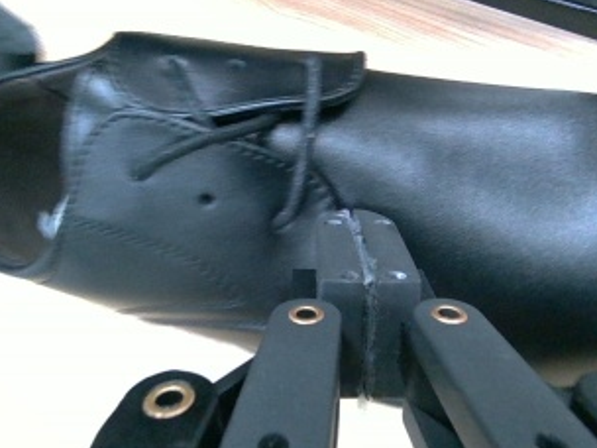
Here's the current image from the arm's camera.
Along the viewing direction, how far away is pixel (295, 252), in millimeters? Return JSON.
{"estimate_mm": 107}
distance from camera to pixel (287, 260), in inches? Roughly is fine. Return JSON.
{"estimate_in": 4}
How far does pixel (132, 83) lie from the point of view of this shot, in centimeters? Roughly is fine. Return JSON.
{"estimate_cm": 10}
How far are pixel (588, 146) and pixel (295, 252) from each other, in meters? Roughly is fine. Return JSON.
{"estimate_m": 0.07}
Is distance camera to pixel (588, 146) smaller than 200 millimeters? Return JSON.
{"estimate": true}
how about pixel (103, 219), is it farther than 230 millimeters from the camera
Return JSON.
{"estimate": false}
